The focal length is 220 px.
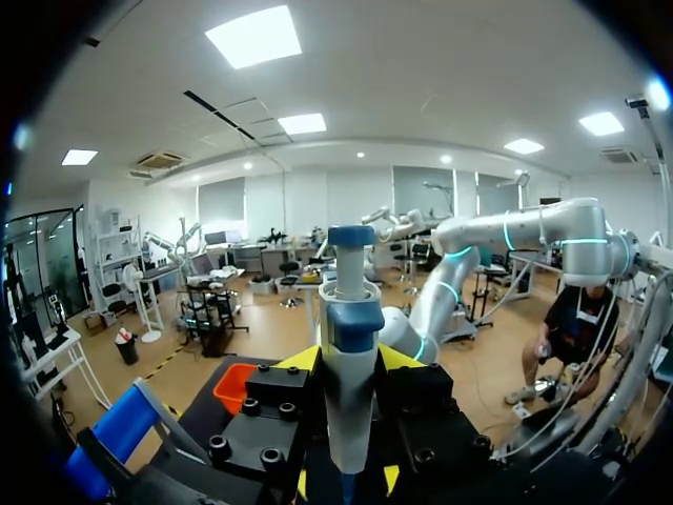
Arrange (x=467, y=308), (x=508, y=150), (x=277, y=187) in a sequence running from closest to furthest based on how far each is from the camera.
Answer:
1. (x=467, y=308)
2. (x=508, y=150)
3. (x=277, y=187)

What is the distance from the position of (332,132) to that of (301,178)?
202.5 centimetres

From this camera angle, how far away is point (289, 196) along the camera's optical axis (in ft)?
16.311

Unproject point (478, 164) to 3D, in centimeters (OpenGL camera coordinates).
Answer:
(296.6, 224.0, -407.0)

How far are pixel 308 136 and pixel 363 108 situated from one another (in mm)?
1219

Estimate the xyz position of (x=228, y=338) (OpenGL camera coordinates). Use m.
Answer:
(-1.366, -0.857, -2.201)

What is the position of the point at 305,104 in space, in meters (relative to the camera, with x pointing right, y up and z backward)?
(-0.489, 1.832, -2.068)

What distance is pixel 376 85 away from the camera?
1.706 metres

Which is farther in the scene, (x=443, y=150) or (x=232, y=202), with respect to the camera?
(x=232, y=202)

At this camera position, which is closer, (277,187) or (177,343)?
(177,343)

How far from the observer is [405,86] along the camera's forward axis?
1.685 m

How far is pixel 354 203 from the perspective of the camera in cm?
502.9

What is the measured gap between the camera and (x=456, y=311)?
6.737 ft

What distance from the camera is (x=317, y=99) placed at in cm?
197.7

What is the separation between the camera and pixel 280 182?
4.891 meters

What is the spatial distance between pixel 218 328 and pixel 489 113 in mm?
4255

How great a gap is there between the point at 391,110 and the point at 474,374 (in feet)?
9.889

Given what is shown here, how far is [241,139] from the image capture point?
9.189 feet

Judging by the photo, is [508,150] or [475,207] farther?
[475,207]

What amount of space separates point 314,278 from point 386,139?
280.7 cm

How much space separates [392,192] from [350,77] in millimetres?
3581

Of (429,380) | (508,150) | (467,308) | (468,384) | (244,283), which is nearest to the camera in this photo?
(429,380)

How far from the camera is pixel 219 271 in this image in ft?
6.706
